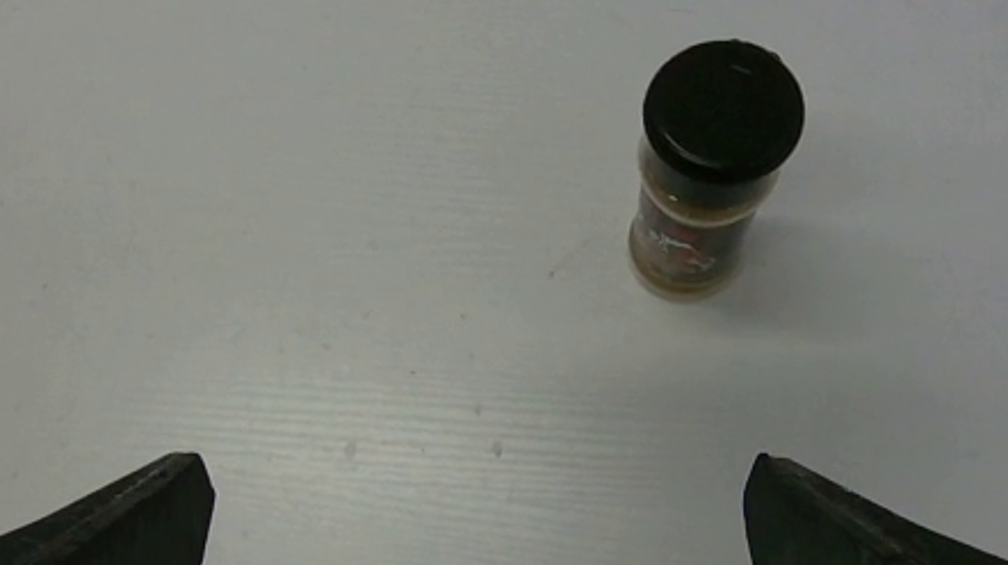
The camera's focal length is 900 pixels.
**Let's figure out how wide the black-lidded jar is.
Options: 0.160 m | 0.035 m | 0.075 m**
0.035 m

